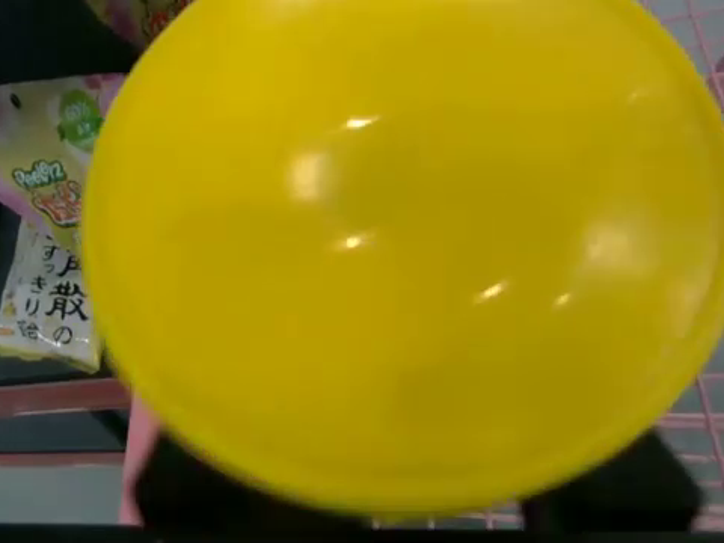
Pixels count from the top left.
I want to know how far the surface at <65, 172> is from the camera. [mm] Roughly 293 mm.
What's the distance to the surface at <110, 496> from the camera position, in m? Roughly 0.88 m.
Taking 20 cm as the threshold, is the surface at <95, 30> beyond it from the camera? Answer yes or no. Yes.
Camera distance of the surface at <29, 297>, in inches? Roughly 18 in.
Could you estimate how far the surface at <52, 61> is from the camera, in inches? Roughly 18 in.
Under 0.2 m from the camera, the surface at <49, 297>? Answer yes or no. No.
